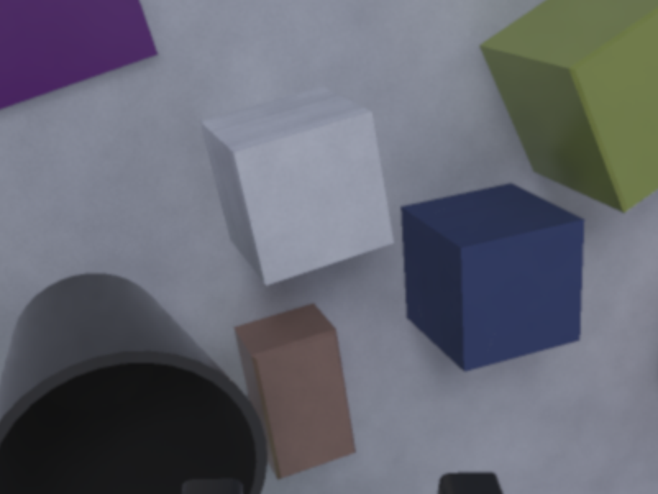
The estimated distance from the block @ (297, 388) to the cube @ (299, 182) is 0.076 metres.
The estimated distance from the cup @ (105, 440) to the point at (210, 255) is 0.067 metres.
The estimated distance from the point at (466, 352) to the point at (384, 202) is 0.059 metres.
